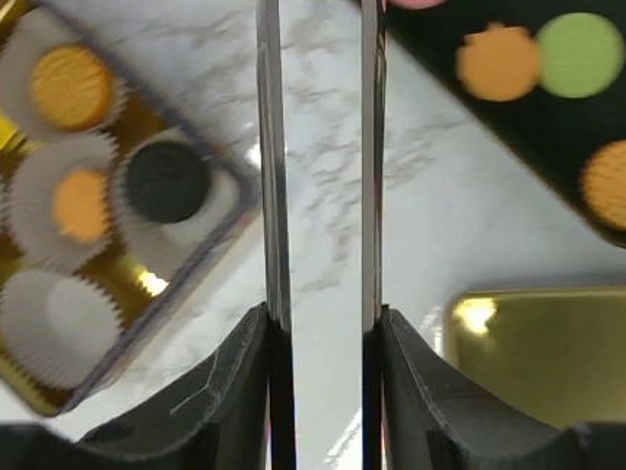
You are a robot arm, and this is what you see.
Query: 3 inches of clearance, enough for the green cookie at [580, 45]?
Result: yes
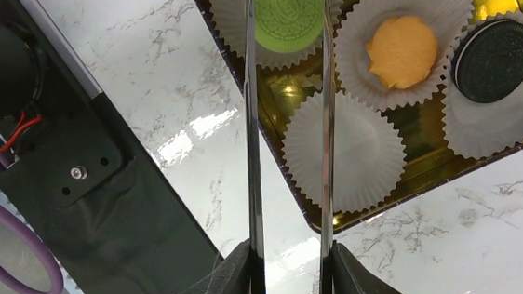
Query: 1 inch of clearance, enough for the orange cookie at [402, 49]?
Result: no
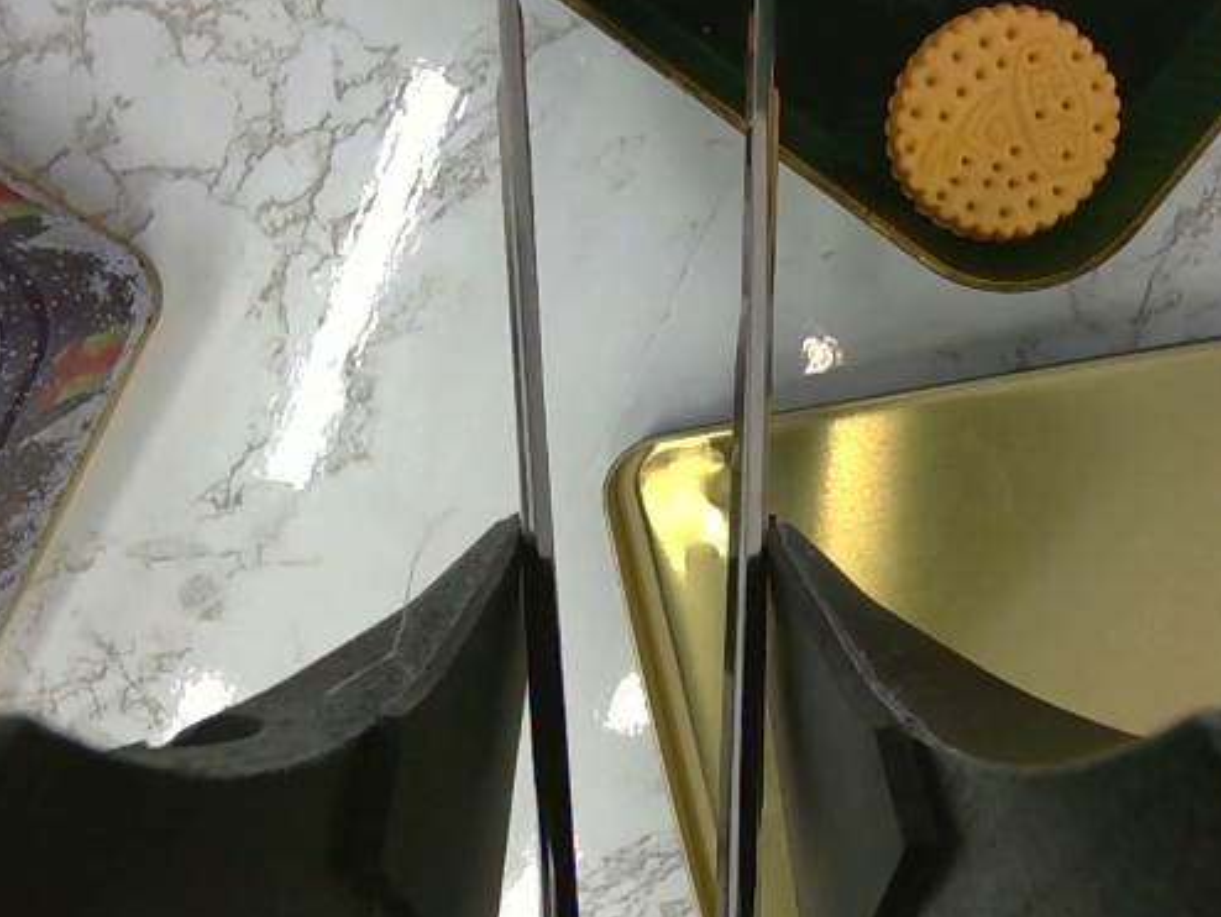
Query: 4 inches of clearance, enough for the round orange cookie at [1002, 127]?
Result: yes
